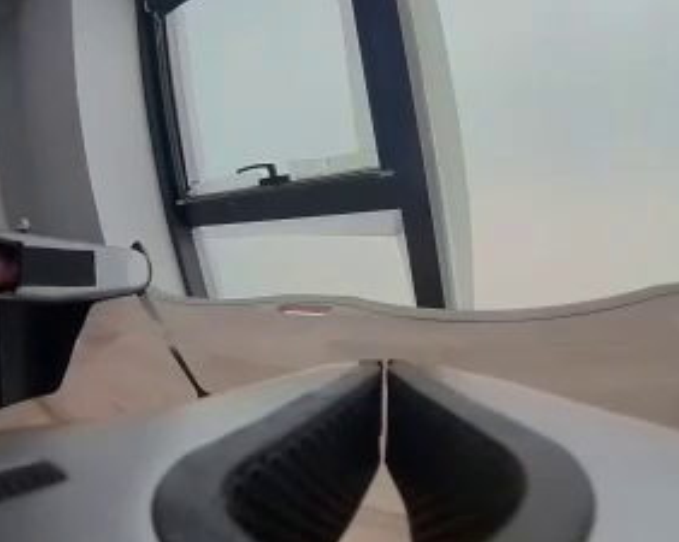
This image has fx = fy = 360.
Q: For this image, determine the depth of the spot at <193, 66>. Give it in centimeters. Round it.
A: 111 cm
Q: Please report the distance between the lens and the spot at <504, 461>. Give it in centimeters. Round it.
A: 7 cm
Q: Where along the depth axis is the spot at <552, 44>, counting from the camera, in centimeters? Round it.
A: 62 cm
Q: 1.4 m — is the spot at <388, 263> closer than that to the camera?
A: Yes
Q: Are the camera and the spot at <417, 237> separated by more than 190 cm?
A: No
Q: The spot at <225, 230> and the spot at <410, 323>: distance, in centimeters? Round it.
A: 93 cm
